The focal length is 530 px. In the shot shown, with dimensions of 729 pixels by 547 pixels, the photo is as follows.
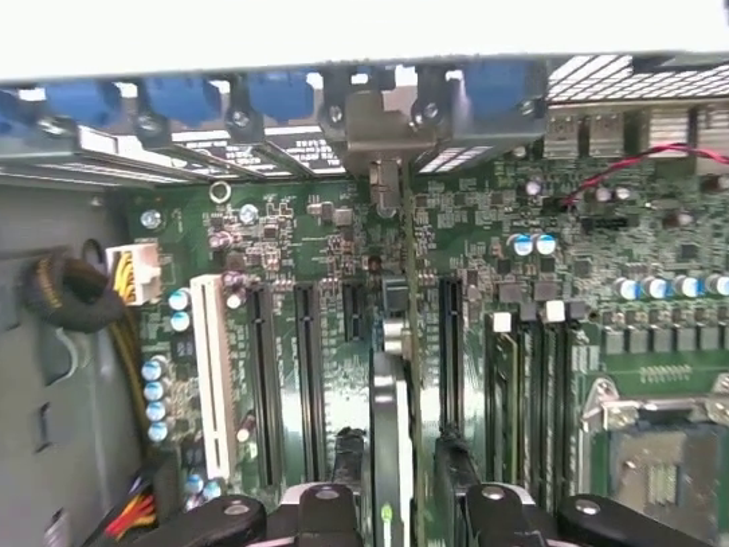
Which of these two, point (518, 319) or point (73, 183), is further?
point (518, 319)

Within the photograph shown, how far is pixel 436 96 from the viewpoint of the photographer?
0.11m

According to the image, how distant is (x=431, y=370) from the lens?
22.8 cm

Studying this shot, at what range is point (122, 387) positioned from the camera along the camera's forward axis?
22.7 centimetres

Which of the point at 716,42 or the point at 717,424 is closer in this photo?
the point at 716,42

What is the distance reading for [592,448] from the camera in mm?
232

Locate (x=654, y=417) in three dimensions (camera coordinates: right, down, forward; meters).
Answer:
(0.129, 0.064, 0.229)

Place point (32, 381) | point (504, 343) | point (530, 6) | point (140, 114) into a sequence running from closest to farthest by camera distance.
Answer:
point (530, 6), point (140, 114), point (32, 381), point (504, 343)

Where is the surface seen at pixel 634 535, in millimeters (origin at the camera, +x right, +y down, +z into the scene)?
(46, 44, 86)

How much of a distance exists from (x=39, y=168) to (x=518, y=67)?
0.12 meters

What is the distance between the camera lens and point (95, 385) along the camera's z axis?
0.683 feet

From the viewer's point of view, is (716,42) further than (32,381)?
No

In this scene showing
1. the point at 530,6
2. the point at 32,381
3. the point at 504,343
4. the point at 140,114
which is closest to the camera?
the point at 530,6

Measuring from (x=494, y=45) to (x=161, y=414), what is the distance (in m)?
0.21

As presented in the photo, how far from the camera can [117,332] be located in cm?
21.9

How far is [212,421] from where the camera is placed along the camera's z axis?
22.2 centimetres

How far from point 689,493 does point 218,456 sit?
0.695ft

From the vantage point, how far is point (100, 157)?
0.432ft

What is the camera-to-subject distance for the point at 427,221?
0.22 metres

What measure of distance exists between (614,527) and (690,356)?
0.564 feet

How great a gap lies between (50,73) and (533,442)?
0.732ft

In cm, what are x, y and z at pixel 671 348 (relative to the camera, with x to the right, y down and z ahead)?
(13.3, 3.2, 22.3)

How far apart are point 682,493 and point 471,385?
110 mm
